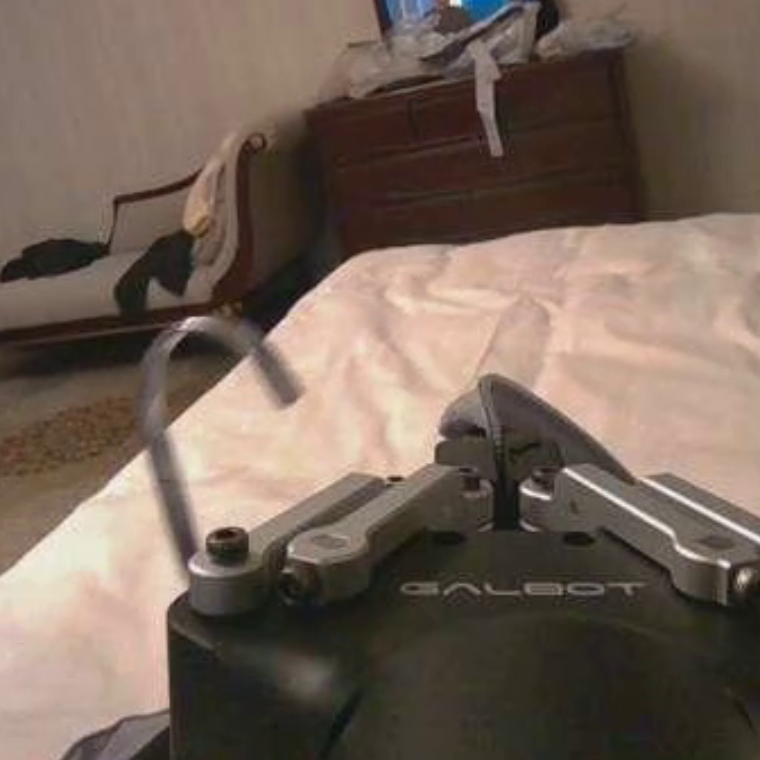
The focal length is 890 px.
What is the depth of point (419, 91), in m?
3.20
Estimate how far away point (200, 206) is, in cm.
329.6
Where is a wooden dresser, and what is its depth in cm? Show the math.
Location: (410, 175)
Opposite edges: (324, 179), (630, 133)
Size in the image = √((630 - 324)² + (179 - 133)²) = 309 px
Physical size ≈ 114.6 cm
Distance = focal length · physical size / size in the image = 890 · 114.6 / 309 = 330.1 cm
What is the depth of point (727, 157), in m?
3.53
